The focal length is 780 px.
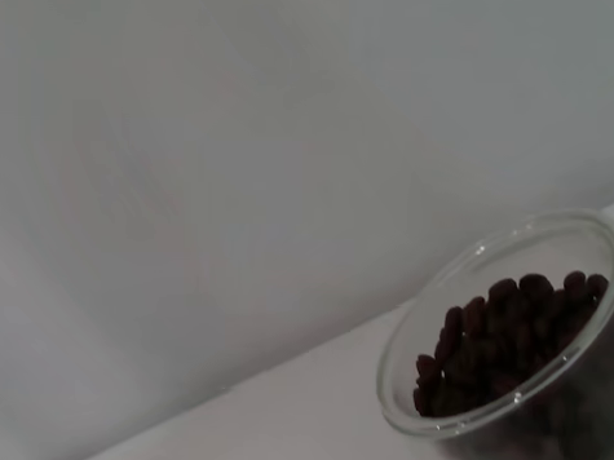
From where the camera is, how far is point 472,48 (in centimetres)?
36.5

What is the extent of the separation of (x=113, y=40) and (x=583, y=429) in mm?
299

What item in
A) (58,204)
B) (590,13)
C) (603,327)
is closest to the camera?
(603,327)

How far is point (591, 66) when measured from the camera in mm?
358

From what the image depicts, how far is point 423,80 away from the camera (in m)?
0.379

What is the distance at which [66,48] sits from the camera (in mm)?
409

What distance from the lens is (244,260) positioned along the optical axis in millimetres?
474

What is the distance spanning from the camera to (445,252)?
1.440ft

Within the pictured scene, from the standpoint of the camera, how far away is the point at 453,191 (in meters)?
0.414

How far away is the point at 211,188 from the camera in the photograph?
44.5 cm

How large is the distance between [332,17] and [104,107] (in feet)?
0.454

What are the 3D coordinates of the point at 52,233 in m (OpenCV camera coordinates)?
(-0.154, 0.002, 0.491)

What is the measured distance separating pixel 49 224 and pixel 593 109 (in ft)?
1.050

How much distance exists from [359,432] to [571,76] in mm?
198

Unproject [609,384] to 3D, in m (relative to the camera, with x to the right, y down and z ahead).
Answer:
(0.079, 0.040, 0.203)

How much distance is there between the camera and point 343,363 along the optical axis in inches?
17.60

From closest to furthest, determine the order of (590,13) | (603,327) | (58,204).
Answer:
(603,327) → (590,13) → (58,204)

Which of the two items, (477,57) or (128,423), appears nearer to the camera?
(477,57)

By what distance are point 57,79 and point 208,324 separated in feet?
0.593

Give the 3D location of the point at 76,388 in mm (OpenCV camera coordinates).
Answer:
(-163, 112, 577)

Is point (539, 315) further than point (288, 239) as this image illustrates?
No

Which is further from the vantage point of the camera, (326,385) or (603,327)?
(326,385)

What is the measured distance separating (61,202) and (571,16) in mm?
304
